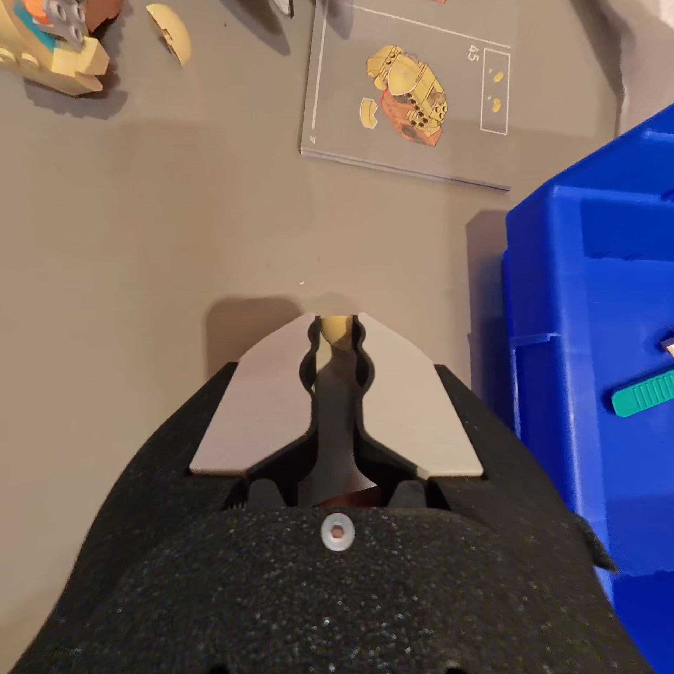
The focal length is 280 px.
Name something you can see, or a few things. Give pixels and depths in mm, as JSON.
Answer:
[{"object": "tan curved brick", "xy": [335, 330], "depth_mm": 136}]

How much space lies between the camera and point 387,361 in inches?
3.80

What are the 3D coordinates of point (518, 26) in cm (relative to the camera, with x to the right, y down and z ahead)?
(11.7, -20.0, 18.3)

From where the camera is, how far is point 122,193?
141 mm

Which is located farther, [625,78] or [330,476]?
[625,78]

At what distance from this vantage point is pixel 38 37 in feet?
0.36

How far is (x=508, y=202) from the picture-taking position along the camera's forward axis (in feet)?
0.56

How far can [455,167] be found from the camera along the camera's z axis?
0.17m

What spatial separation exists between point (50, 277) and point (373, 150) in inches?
6.92

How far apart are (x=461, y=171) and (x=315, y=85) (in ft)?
0.32

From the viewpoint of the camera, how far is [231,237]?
0.15 meters

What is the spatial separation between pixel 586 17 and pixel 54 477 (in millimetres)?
412

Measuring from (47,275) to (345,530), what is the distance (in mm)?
172

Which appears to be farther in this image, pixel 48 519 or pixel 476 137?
pixel 476 137

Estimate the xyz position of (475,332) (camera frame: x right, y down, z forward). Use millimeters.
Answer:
(79, -3, 161)

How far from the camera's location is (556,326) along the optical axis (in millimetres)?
112

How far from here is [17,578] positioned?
121 mm
